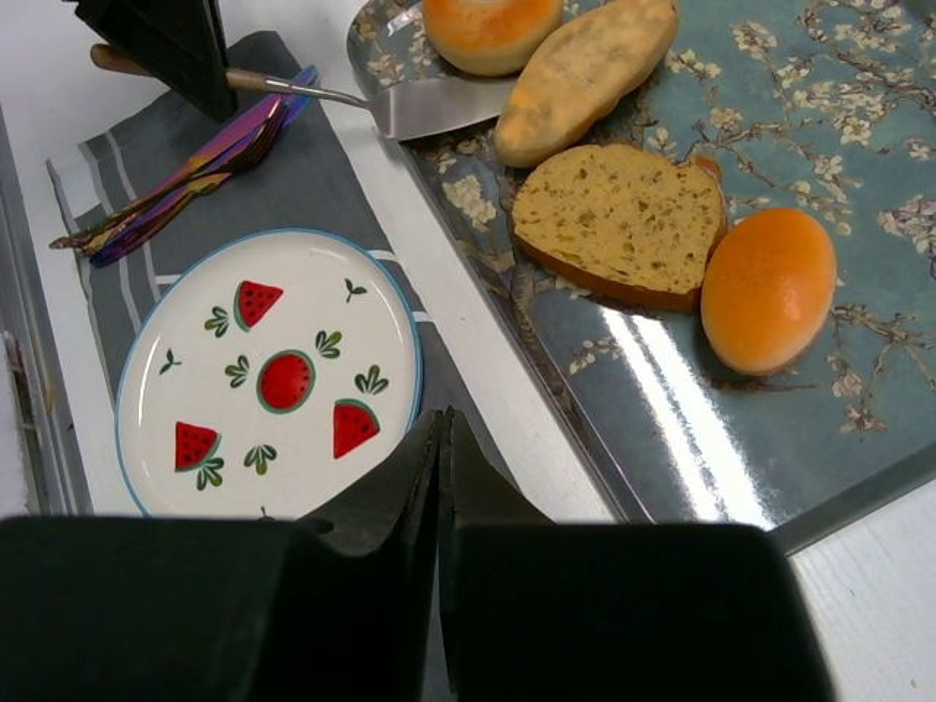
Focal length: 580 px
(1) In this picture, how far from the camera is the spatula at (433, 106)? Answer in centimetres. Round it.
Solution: In camera coordinates, the spatula at (433, 106) has a depth of 39 centimetres.
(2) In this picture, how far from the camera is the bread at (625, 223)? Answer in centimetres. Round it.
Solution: In camera coordinates, the bread at (625, 223) has a depth of 31 centimetres.
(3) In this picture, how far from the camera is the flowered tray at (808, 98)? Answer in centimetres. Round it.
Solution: In camera coordinates, the flowered tray at (808, 98) has a depth of 33 centimetres.
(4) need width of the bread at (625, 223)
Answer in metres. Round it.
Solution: The real width of the bread at (625, 223) is roughly 0.11 metres.
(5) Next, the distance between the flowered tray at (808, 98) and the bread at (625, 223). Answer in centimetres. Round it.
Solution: The segment joining the flowered tray at (808, 98) and the bread at (625, 223) has a length of 14 centimetres.
